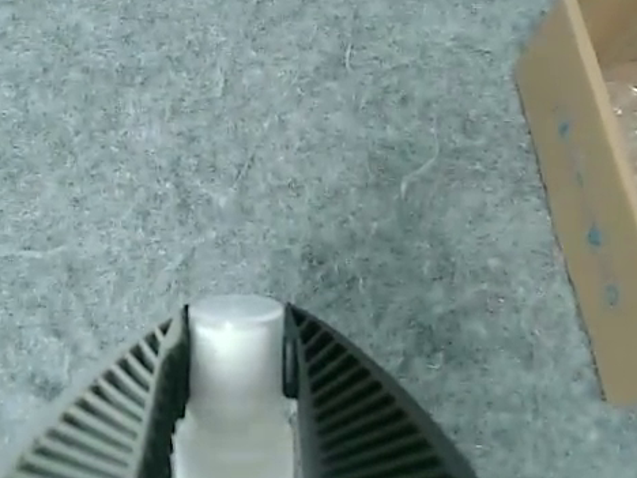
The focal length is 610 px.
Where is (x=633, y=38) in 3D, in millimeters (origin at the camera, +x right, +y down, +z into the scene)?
(142, -91, 294)

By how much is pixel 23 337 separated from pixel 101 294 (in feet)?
0.118

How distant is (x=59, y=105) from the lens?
285 mm

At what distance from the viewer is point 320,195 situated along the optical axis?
277mm

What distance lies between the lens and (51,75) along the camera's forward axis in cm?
29.0

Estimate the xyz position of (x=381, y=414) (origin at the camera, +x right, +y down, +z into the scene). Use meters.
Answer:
(0.011, 0.030, 0.104)

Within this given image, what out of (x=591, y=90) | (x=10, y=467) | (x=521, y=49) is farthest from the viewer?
(x=521, y=49)

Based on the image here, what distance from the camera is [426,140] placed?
28.8cm

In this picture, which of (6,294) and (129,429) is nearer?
(129,429)

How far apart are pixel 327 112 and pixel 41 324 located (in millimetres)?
159

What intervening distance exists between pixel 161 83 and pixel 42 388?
14.8 centimetres

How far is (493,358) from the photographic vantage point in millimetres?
258

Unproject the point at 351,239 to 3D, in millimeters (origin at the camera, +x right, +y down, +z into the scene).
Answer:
(15, 0, 271)

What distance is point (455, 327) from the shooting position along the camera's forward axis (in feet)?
0.856

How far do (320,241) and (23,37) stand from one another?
0.586 feet

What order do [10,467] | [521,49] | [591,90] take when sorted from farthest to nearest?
[521,49] > [591,90] > [10,467]

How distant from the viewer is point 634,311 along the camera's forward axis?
23.7cm

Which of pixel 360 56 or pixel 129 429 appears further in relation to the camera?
pixel 360 56

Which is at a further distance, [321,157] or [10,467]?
[321,157]

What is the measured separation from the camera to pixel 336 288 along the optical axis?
0.865 ft

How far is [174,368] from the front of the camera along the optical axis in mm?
117

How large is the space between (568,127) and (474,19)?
8.0cm

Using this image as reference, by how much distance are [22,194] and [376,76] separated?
173 millimetres
